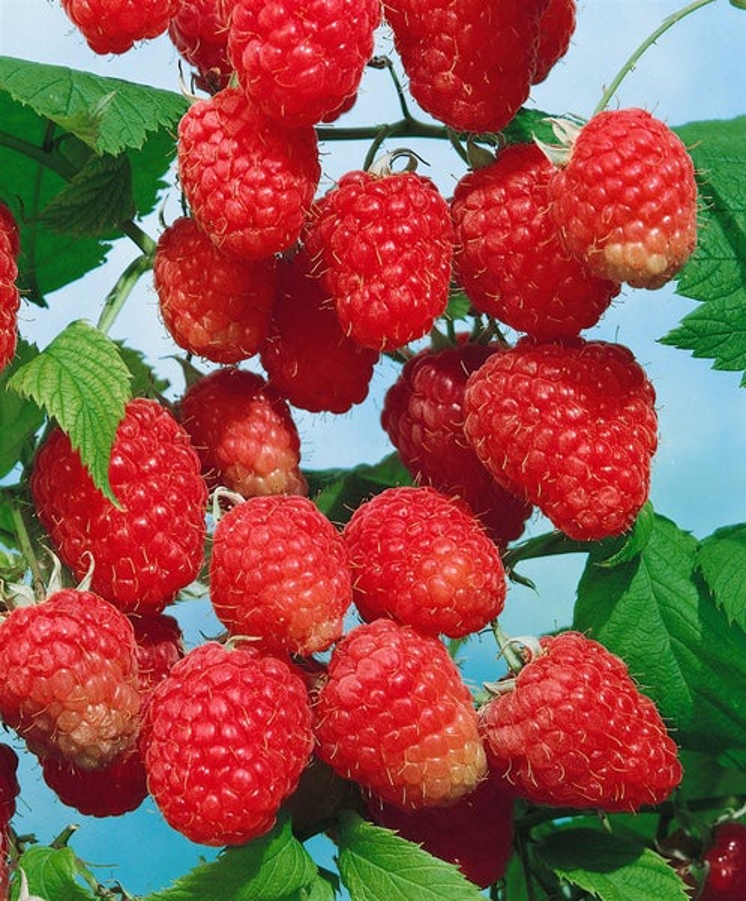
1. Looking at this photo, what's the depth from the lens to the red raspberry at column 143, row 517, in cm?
About 33.2 cm.
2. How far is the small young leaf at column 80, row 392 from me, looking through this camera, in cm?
It's about 32.9 cm away.
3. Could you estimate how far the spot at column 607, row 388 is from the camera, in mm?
Roughly 342 mm.
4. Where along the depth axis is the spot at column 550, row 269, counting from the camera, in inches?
Depth: 13.2 in.
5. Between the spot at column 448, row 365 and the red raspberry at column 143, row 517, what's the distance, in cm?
Estimated: 5.0 cm.
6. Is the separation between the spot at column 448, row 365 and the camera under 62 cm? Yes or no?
yes
